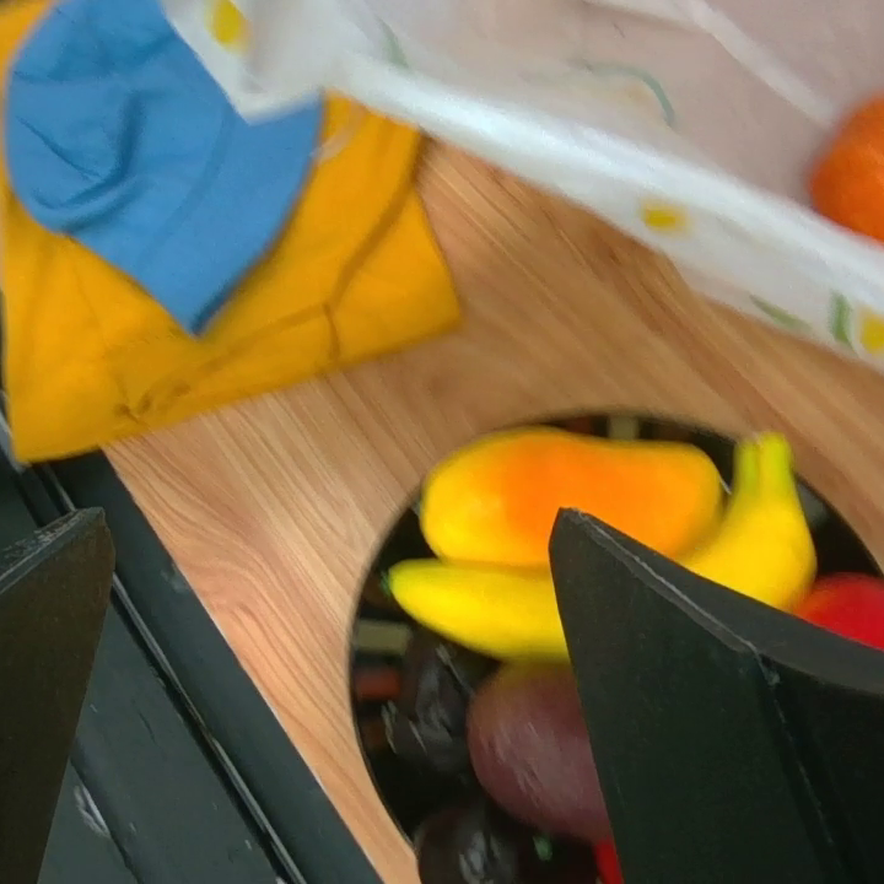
[request] I need to center on the banana at <491, 605>. Shift left or right?
[reply] Right
[request] Along the direction of approach, how far does the red fruit at <851, 605> lie ahead of the tips? Measure in centimeters.
[reply] 4.4 cm
[request] For alignment with the yellow cloth at <344, 296>, what lateral step should the arm take? Measure in centimeters.
[reply] 0.7 cm to the right
[request] Relative to the gripper, how far over to the left or right is the red fruit at <851, 605>? Measure in centimeters.
[reply] 17.7 cm to the right
[request] Which side of the fingers is the black plate at <431, 756> on, and how far over? Measure in centimeters.
[reply] 3.9 cm to the right
[request] Left of the end effector or right of it, where's the plastic bag at <661, 106>?
[reply] Right
[request] how far is the black plate at <431, 756> in front of gripper along the direction its pointing
Measure in centimeters.
[reply] 1.8 cm
